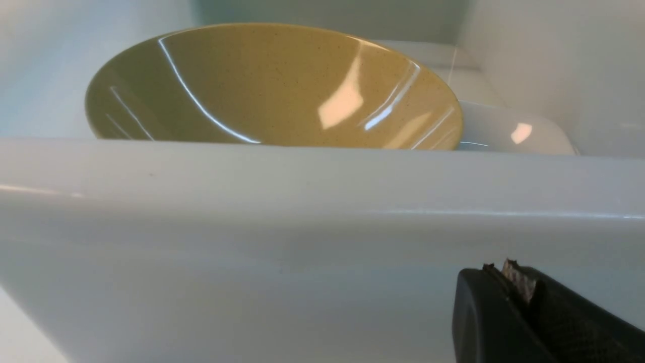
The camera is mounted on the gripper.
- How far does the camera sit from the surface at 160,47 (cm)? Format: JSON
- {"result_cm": 30.6}
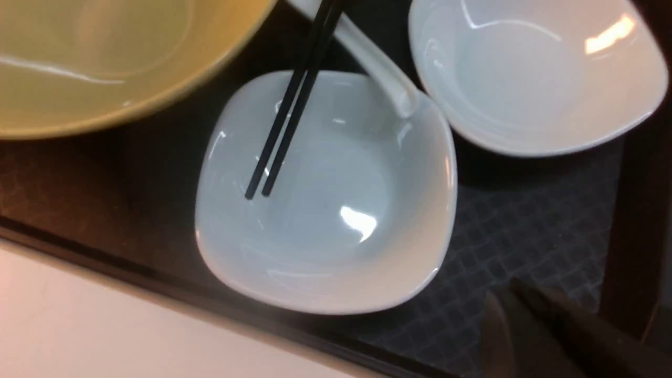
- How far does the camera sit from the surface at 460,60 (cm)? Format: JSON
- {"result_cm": 28.3}
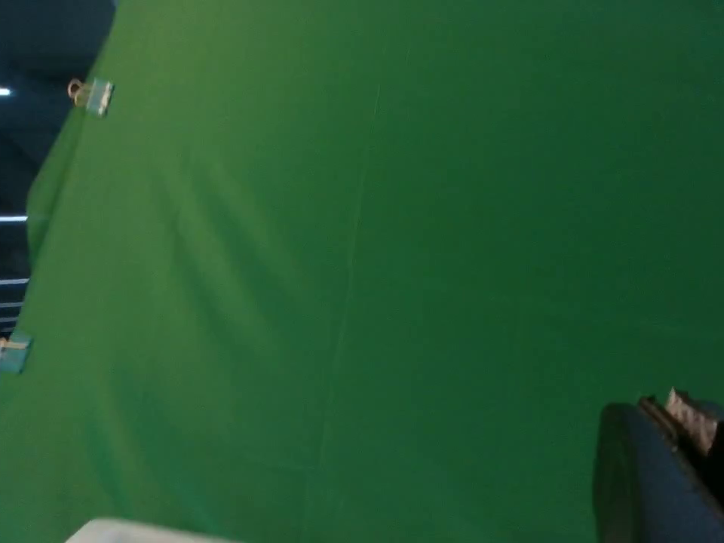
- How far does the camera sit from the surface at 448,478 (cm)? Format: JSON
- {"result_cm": 61.4}
